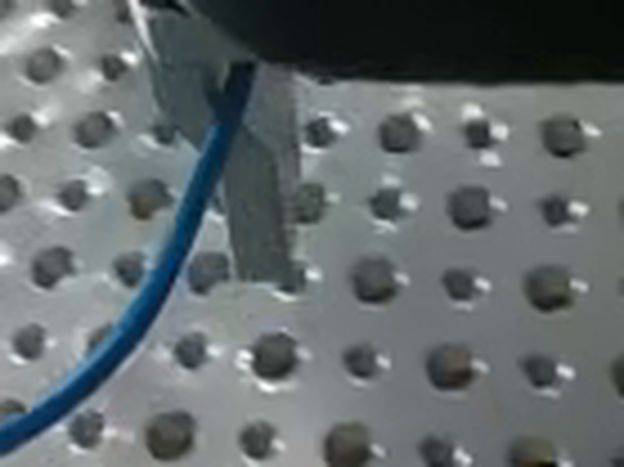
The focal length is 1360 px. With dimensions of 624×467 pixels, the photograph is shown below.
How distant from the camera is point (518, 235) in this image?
214mm

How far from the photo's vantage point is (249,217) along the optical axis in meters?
0.166

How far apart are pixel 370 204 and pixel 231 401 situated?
4.0 centimetres

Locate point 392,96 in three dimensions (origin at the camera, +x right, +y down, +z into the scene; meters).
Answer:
(0.014, -0.024, 0.234)

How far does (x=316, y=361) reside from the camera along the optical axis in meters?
0.212

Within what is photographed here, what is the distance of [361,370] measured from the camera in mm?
214

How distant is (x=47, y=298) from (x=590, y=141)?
9.4cm

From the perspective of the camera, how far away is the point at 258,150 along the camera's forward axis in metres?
0.153

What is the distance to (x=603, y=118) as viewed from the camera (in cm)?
22.1

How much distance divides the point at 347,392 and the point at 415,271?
0.023 m

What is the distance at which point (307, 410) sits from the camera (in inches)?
8.20

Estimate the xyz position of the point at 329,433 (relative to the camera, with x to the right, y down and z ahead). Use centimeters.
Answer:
(0.3, 3.0, 20.6)

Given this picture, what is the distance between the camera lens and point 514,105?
227 millimetres

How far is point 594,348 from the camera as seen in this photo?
20.2 centimetres

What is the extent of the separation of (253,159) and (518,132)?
0.081m

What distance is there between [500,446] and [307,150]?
0.064 meters

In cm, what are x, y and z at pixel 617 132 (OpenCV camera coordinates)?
(5.0, -1.7, 22.0)
